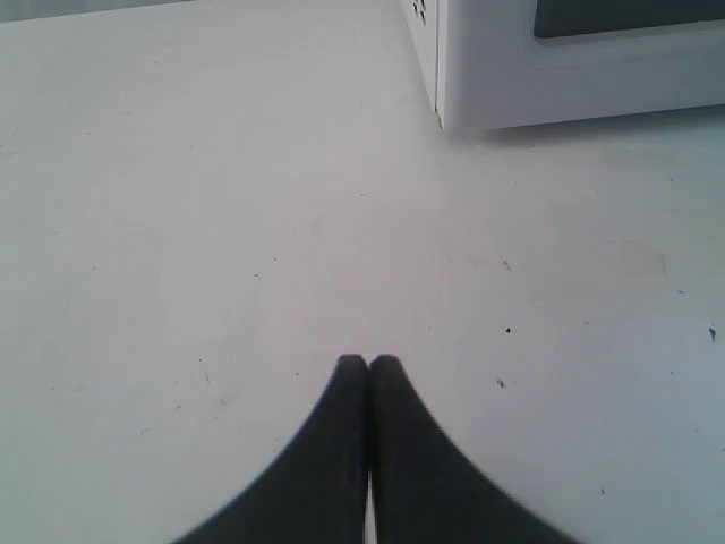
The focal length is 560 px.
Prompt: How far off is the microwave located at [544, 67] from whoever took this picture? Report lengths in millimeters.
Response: 395 mm.

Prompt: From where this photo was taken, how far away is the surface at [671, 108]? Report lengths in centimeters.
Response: 42.4 cm.

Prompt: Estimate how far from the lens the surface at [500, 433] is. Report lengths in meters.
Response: 0.253 m.

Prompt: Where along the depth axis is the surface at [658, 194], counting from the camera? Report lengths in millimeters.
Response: 376 mm.

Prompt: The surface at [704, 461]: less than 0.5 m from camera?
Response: Yep.

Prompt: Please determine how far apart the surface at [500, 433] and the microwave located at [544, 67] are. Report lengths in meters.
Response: 0.262 m.

